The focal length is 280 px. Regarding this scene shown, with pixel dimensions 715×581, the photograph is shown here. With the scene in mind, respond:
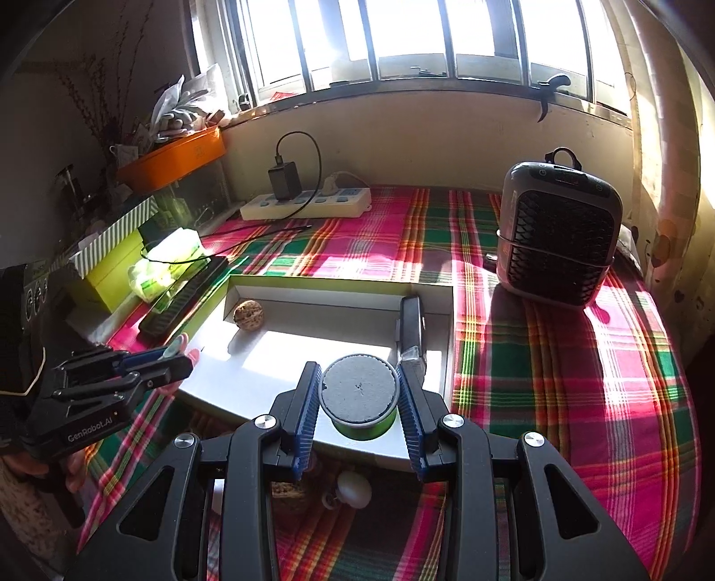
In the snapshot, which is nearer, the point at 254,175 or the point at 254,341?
the point at 254,341

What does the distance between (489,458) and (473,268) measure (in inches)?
10.11

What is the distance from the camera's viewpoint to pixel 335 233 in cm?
39.5

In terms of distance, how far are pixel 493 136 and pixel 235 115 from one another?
1.826ft

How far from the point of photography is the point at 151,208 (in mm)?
402

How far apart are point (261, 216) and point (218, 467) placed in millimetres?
494

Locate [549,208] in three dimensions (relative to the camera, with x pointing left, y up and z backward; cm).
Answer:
(-15.7, 7.4, -17.3)

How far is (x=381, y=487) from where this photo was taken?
0.476 ft

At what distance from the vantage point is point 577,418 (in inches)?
5.62

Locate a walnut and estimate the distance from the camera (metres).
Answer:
(248, 315), 0.253 metres

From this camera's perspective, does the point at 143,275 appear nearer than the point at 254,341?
No

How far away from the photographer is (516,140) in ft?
1.204

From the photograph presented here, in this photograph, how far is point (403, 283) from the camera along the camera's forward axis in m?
0.233

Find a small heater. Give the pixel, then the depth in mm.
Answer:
(559, 233), 177 mm

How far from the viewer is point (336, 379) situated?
0.111 metres

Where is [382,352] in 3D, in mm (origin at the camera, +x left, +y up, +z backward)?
(-22, -44, -223)

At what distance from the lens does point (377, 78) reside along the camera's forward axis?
0.382 m

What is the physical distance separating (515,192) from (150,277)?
1.549ft

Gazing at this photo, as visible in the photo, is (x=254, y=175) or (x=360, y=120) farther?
(x=254, y=175)
